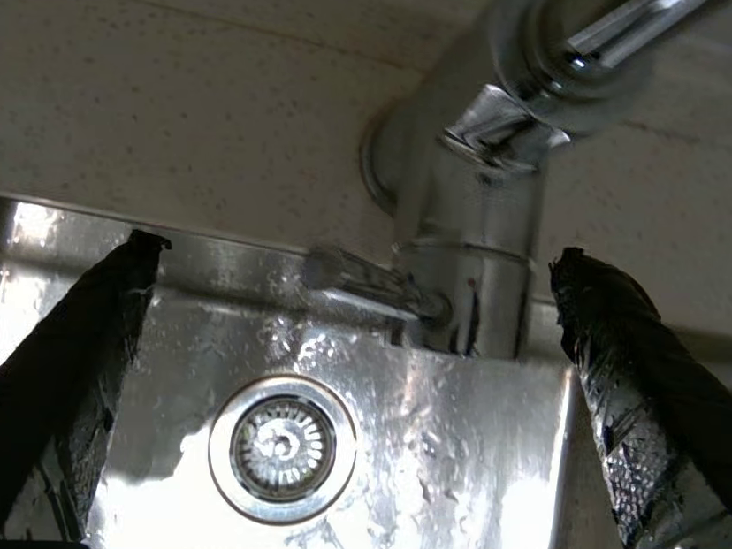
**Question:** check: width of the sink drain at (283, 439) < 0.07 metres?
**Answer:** No

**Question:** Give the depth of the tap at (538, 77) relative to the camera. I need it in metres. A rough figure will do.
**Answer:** Approximately 0.14 metres

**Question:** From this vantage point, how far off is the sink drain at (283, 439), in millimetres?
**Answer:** Approximately 449 millimetres

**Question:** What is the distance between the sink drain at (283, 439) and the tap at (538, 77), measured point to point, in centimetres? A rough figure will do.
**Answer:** Approximately 35 centimetres

